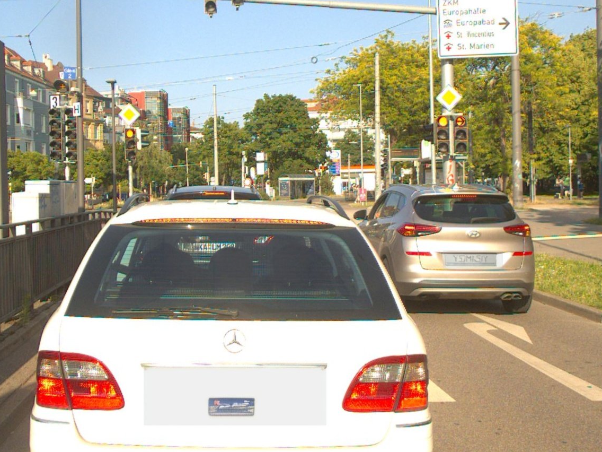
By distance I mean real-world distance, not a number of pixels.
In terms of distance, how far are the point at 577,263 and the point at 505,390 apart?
9.08 m

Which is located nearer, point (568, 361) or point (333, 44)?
point (568, 361)

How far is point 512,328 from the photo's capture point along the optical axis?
399 inches

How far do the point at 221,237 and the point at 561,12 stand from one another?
29.5 metres

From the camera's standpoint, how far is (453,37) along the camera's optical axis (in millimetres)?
19197

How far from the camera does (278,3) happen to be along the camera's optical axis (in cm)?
1909

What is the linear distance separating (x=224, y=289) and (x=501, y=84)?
48500 mm

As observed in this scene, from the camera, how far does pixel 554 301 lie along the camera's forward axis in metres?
12.4

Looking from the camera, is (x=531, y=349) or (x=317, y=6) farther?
(x=317, y=6)

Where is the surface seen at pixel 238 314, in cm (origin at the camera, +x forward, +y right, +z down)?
(333, -25, 33)

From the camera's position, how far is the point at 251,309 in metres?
3.30

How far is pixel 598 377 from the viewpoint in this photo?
7.58 metres

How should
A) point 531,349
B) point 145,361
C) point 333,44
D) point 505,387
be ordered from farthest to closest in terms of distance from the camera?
point 333,44, point 531,349, point 505,387, point 145,361

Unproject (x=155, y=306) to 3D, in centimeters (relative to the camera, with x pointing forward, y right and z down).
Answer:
(329, -56, 30)

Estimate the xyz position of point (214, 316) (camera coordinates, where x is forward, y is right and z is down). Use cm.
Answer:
(330, -33, 34)

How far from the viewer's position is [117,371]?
10.6ft

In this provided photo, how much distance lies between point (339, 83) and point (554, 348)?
61.7m

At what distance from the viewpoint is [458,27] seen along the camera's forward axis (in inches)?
756

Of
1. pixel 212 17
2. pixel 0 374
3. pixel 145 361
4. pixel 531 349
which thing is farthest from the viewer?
pixel 212 17

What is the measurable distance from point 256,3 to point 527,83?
34678mm

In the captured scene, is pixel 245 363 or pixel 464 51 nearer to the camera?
pixel 245 363

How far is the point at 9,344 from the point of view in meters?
7.35

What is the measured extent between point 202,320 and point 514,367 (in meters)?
5.36
